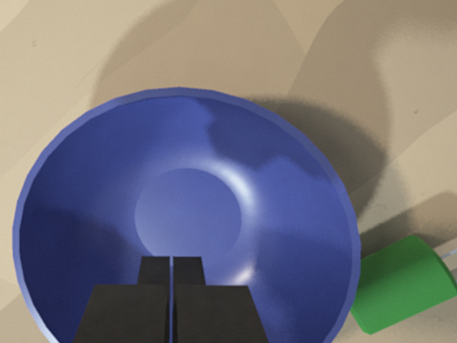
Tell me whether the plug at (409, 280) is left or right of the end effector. That's right.
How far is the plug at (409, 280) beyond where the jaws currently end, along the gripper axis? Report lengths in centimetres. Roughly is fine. Approx. 2 cm.
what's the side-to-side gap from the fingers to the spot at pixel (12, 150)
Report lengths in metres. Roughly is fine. From here, 0.08 m left.
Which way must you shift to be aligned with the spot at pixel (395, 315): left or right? I'd say right.
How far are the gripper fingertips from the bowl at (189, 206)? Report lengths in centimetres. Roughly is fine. 6 cm, roughly.
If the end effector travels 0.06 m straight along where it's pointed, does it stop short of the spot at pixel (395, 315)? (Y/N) N
